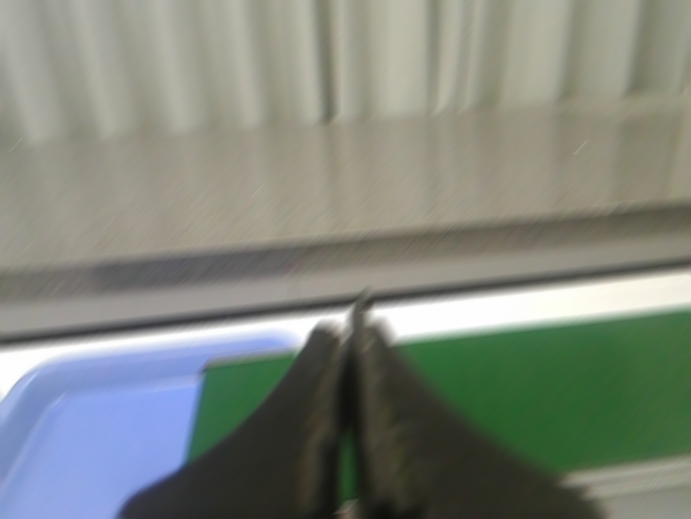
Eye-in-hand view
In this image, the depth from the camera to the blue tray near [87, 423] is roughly 47.6 centimetres.
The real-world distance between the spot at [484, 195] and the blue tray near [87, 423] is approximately 51.2 centimetres.
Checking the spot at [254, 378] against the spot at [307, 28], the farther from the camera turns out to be the spot at [307, 28].
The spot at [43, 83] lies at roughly 110.5 centimetres from the camera.
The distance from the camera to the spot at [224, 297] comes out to 61.9 centimetres.
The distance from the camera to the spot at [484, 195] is 69.0 centimetres.
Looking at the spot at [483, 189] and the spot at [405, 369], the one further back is the spot at [483, 189].
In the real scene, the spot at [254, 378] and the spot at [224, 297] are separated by 21.7 centimetres, point to point.
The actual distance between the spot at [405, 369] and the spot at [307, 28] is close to 110.8 centimetres.
